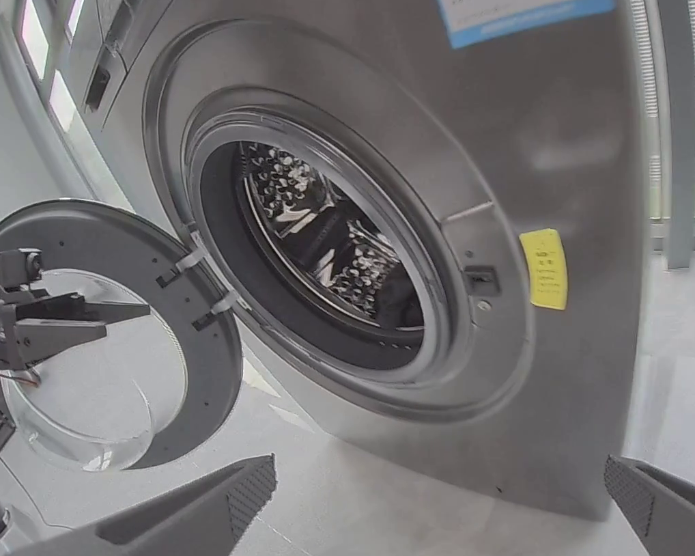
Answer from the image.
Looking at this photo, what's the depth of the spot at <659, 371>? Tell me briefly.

About 0.488m.

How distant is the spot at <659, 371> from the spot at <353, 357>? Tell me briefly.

About 0.575m, straight-line.

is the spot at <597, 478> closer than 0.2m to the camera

No

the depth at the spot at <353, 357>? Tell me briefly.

About 0.456m from the camera.

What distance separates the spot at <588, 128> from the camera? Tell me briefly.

0.111m, roughly.

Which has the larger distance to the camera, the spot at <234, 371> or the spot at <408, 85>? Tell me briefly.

It would be the spot at <234, 371>.

